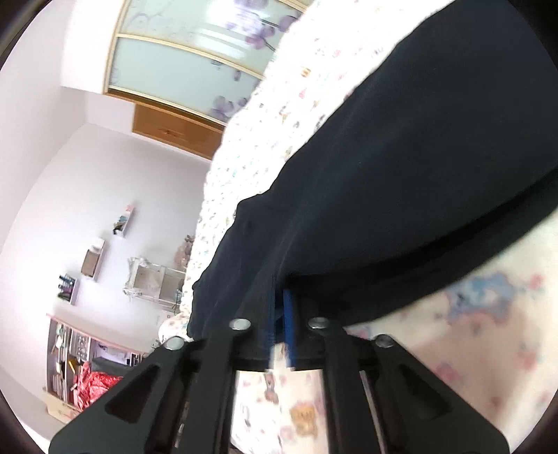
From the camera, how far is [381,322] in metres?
0.11

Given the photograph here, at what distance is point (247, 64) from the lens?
1.63 metres

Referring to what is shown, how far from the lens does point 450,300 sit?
76 millimetres

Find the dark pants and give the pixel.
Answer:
(400, 175)

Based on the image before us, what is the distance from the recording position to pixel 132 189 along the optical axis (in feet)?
7.80

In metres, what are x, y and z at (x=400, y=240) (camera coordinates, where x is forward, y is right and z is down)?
(0.105, 0.065, 0.007)

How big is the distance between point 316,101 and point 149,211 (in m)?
2.74

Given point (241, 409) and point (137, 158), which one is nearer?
point (241, 409)

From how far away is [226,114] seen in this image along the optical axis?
2.13 m

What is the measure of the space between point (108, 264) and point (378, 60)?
8.731 ft

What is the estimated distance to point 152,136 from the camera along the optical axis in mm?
2823

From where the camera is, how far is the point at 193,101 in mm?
1958

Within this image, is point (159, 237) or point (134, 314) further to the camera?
point (159, 237)

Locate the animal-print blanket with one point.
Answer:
(488,332)

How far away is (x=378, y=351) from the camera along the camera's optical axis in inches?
2.37

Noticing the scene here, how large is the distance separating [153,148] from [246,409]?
3.63 metres

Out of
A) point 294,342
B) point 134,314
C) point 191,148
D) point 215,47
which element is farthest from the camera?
point 191,148

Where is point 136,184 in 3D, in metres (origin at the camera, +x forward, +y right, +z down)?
(2.440, -1.972, -0.581)

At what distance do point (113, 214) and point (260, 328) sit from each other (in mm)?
2873
